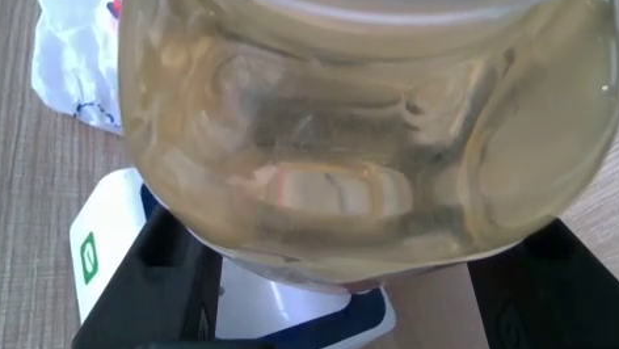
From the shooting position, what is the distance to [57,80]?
0.217 meters

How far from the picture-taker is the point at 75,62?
0.217 meters

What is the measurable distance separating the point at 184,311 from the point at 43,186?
0.165 meters

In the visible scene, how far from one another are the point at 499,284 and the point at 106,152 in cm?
20.5

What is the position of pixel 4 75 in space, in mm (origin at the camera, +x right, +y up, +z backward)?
(-160, 52, -216)

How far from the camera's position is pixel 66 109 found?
0.219 meters

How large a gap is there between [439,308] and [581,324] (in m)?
0.268

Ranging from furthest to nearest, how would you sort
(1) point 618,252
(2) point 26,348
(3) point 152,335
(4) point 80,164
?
(1) point 618,252, (4) point 80,164, (2) point 26,348, (3) point 152,335

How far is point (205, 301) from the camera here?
0.082m

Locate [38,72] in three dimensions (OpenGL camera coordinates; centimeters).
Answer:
(-14.4, 5.4, -21.9)

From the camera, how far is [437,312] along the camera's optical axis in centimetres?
31.3

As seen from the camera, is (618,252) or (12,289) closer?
(12,289)

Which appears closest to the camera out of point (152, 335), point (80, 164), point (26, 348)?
point (152, 335)

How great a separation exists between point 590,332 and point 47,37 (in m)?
0.261

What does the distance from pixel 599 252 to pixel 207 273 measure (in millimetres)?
386

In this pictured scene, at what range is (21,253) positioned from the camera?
0.177m

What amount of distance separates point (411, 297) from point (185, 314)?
26.2 cm

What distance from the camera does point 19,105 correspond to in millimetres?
212

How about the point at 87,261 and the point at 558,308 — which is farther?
the point at 87,261

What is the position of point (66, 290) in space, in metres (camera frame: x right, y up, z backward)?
(-0.102, -0.049, -0.178)

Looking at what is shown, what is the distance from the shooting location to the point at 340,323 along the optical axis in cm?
17.4

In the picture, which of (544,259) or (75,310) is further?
(75,310)

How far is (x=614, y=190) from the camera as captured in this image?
359 mm
